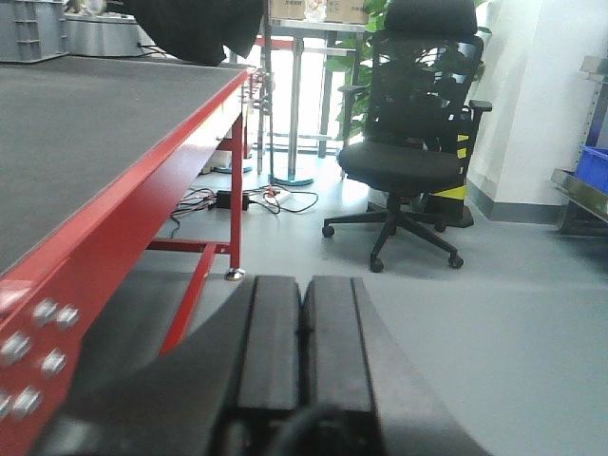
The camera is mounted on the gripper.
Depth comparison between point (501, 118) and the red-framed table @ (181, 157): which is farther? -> Point (501, 118), I'd say.
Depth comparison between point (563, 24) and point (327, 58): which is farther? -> Point (327, 58), I'd say.
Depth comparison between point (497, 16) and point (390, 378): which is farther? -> Point (497, 16), I'd say.
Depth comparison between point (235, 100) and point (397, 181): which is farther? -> Point (397, 181), I'd say.
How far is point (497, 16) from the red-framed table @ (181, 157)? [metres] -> It comes to 2.43 metres.
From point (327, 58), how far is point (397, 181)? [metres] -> Around 1.69 metres.
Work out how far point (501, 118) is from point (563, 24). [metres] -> approx 0.51 metres
